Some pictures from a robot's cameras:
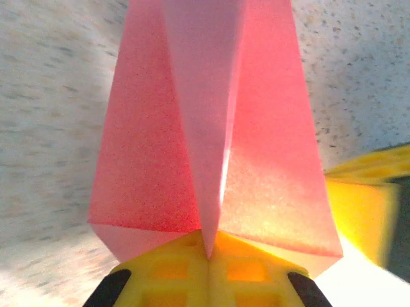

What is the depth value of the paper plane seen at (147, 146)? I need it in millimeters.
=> 102mm.
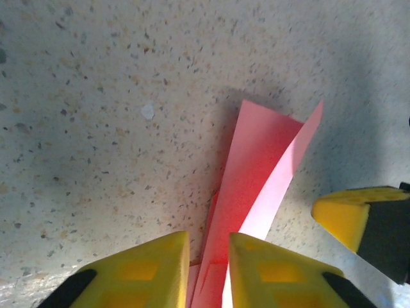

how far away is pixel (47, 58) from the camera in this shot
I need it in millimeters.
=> 106mm.
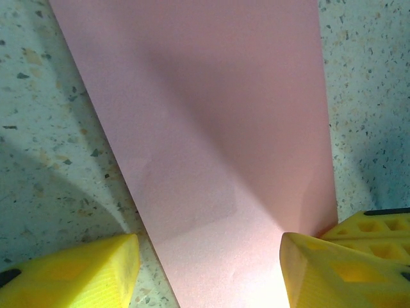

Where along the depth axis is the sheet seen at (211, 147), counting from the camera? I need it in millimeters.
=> 102mm.
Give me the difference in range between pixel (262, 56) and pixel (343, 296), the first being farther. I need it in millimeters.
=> 52mm.
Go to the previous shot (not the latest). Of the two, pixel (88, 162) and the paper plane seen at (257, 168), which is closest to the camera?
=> Pixel (88, 162).
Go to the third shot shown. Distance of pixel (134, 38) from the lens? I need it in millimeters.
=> 83mm.
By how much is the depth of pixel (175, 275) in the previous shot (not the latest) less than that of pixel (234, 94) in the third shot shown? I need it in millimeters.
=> 40mm.
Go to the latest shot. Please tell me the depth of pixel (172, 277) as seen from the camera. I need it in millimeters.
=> 103mm.
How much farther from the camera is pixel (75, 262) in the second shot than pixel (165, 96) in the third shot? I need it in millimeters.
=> 27mm.
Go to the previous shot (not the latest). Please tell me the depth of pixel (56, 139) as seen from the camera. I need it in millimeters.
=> 110mm.
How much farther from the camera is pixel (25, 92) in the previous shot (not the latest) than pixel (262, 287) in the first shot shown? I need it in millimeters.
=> 45mm.
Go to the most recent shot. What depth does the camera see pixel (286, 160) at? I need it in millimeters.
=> 121mm.
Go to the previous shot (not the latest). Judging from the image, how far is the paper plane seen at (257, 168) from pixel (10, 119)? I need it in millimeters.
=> 141mm.
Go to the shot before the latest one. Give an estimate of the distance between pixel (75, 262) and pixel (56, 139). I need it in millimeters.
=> 58mm.
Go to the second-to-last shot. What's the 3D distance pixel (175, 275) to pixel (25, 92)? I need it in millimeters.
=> 96mm.
